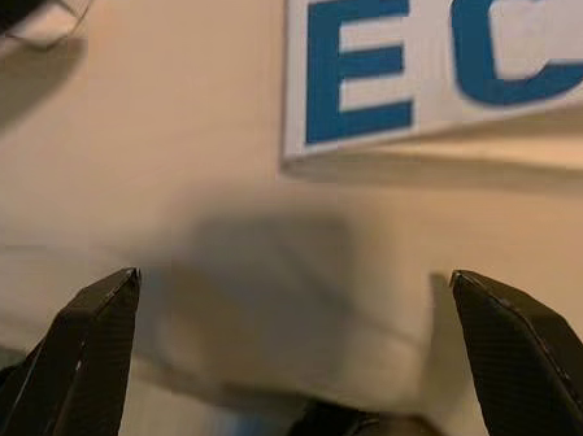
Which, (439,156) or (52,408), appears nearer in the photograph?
(52,408)

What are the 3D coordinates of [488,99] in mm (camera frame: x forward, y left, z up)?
(118, -43, 26)

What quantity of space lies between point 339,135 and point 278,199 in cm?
2.1

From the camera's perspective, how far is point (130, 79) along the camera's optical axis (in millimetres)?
142

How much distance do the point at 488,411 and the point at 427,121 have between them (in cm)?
6.2

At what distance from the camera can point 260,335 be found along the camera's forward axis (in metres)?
0.135

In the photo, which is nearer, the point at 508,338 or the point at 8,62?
the point at 508,338

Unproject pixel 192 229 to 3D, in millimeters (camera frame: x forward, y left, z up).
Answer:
(133, 25, -3)

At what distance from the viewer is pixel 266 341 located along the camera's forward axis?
0.136 metres

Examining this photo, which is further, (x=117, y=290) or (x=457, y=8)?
(x=457, y=8)

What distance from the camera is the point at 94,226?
0.447 ft

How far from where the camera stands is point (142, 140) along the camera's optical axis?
0.451 ft

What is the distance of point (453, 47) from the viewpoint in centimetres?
12.4

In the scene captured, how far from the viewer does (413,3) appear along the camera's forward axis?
0.130m

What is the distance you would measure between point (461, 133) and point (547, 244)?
3.2 cm

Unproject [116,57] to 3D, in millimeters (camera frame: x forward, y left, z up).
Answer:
(144, 49, 45)

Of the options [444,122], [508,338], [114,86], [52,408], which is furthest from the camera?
[114,86]

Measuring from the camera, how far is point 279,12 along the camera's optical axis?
145 millimetres

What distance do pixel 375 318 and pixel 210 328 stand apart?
1.68 inches

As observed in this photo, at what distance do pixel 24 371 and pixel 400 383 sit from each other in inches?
3.65

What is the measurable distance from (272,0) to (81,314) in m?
0.103

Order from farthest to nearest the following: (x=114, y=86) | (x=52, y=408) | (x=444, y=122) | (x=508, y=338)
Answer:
(x=114, y=86) > (x=444, y=122) > (x=508, y=338) > (x=52, y=408)

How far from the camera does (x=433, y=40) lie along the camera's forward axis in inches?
4.94
